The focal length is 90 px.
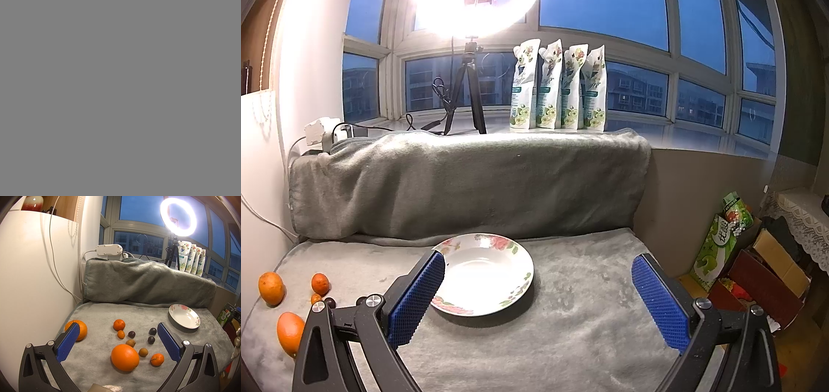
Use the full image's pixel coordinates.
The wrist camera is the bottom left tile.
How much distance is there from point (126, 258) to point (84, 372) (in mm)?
420

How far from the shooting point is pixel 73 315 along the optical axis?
34.0cm

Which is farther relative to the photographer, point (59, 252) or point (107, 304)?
point (107, 304)

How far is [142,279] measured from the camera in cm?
38.0

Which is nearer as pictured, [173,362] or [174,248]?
[173,362]

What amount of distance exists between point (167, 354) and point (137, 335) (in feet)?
0.404

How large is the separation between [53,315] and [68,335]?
23.8cm

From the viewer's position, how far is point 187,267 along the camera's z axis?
0.509 m

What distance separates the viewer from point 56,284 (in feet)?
0.845

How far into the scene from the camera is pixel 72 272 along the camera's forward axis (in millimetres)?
354

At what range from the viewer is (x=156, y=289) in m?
0.411

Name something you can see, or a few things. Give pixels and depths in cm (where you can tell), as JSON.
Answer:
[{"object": "grey blanket", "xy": [98, 316], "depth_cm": 35.4}, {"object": "floral white plate", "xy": [184, 318], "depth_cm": 35.3}, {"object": "blanket-covered backrest", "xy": [143, 282], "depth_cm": 38.5}, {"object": "white wall", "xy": [30, 271]}, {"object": "big orange", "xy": [125, 357], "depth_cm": 16.7}]

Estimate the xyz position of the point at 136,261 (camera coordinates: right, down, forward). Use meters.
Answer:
(0.073, -0.144, 0.367)

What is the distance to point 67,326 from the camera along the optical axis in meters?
0.238

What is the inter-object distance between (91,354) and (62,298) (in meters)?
0.226

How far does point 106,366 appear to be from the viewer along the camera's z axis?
18.4 cm

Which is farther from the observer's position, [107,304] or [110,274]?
[107,304]

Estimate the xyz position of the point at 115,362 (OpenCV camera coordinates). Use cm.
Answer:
(-0.7, 14.8, 16.9)
